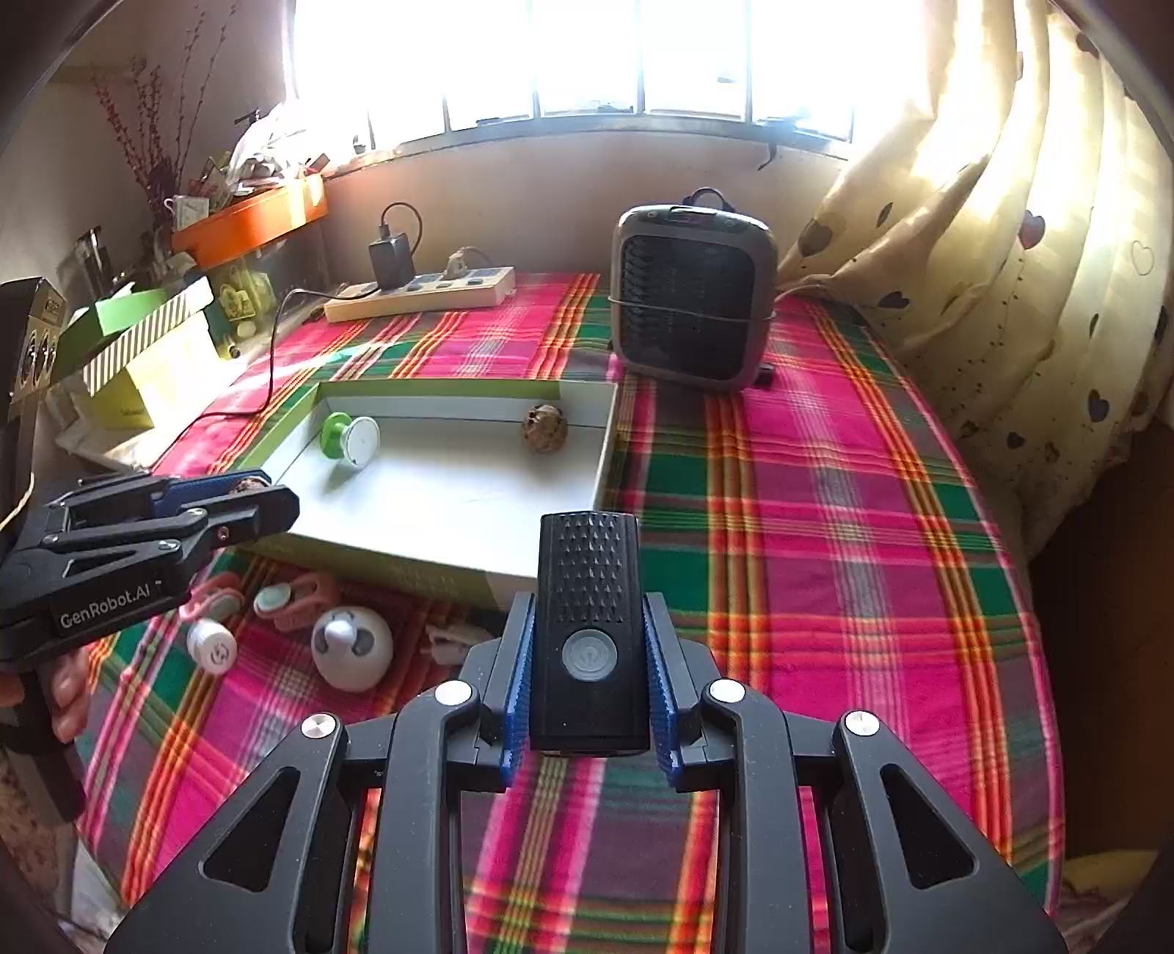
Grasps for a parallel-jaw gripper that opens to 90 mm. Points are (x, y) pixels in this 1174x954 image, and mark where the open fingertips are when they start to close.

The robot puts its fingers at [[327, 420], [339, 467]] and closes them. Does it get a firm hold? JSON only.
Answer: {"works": false, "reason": "slips"}

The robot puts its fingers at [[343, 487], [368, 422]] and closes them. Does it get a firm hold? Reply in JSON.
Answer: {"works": true}

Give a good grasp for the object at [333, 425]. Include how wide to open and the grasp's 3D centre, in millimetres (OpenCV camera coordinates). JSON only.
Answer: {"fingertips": [[311, 453], [406, 444]], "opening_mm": 82, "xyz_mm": [-161, -31, 292]}

